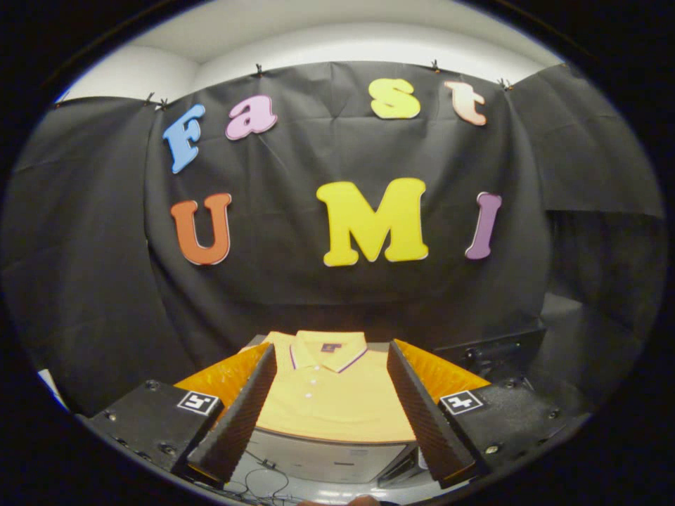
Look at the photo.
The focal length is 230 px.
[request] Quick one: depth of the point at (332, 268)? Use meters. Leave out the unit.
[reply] 0.772
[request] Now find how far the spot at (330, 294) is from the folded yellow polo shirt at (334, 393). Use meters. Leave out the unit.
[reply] 0.519
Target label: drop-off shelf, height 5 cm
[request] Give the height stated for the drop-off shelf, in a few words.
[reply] 5 cm
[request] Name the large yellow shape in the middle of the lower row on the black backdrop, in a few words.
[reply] A letter M
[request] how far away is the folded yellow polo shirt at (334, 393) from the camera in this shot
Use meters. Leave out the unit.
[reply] 0.301
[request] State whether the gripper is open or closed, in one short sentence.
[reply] The gripper is open.
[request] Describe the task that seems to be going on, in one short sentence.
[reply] The gripper seems to be handling or folding a piece of clothing.
